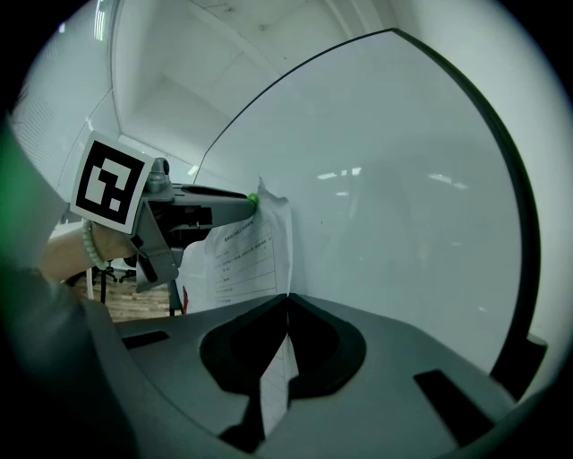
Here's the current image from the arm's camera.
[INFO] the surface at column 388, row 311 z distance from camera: 7 centimetres
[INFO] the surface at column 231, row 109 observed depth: 222 centimetres
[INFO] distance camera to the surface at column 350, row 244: 9 centimetres
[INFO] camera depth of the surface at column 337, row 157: 12 centimetres
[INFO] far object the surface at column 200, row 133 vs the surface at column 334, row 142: The surface at column 200, row 133
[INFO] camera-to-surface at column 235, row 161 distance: 31 centimetres
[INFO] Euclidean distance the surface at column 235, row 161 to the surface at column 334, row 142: 27 centimetres
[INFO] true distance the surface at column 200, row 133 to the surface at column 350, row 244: 359 centimetres
